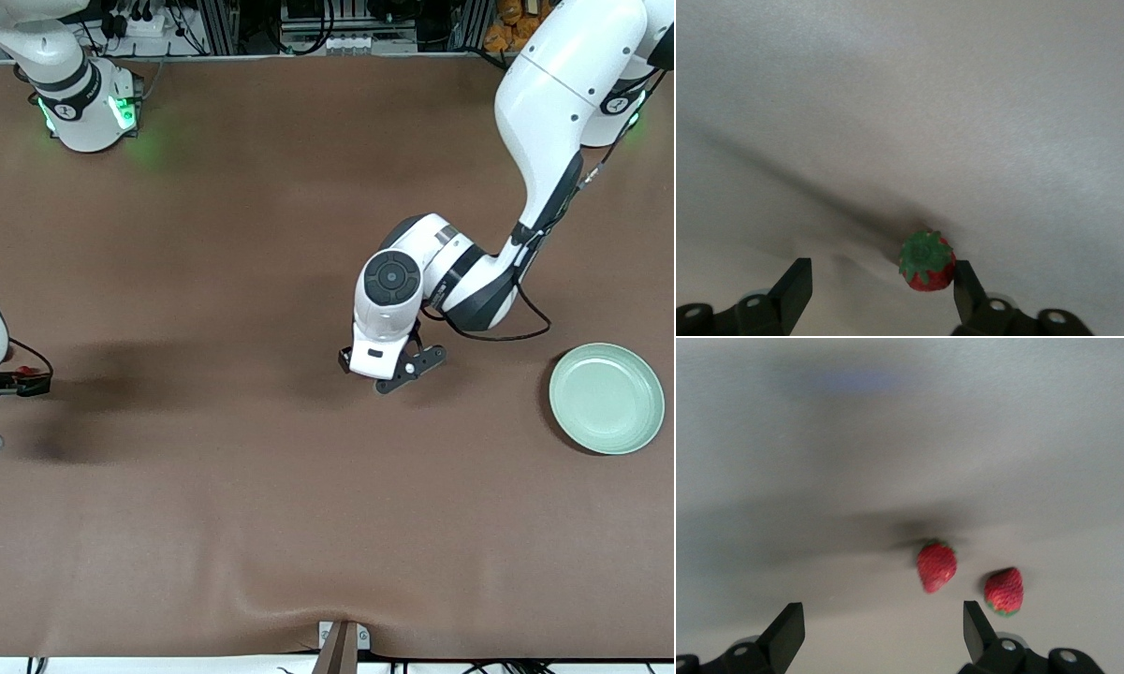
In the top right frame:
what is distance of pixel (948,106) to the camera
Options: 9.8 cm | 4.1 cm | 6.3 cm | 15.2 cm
15.2 cm
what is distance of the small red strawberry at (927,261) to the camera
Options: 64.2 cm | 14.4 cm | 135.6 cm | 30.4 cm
14.4 cm
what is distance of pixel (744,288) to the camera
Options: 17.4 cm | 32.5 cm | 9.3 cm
17.4 cm
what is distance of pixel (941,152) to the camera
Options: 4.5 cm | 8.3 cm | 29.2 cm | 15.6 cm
15.6 cm
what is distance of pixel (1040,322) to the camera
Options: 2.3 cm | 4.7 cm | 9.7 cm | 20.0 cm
9.7 cm
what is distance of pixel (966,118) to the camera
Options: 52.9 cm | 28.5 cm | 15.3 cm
15.3 cm
